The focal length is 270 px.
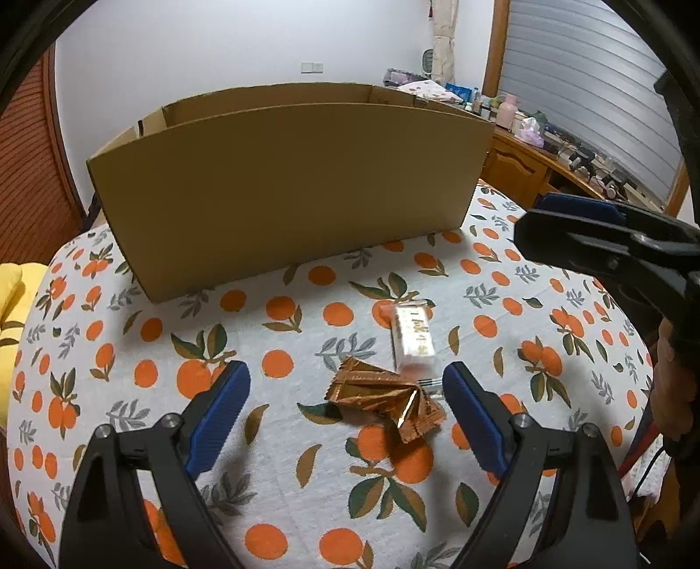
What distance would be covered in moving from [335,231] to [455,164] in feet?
0.390

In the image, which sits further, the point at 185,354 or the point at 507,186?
the point at 507,186

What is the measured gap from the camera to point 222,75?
123.2 cm

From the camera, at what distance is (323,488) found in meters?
0.106

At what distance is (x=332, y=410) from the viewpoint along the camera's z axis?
136mm

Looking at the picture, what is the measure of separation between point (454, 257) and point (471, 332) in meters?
0.084

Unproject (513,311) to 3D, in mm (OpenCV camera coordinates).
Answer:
(139, 17, 196)

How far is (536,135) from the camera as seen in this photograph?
39.02 inches

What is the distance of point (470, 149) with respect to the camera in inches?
7.50

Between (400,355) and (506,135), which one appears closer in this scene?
(400,355)

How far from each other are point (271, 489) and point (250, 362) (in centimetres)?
7.7

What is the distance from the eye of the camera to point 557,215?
69 millimetres

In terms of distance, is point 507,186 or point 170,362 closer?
point 170,362

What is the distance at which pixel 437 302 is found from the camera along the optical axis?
7.72 inches

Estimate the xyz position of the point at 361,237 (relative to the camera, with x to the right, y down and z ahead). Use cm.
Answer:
(1.1, -4.5, 22.0)

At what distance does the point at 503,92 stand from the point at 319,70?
4.409ft

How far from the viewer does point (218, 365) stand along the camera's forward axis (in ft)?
0.481
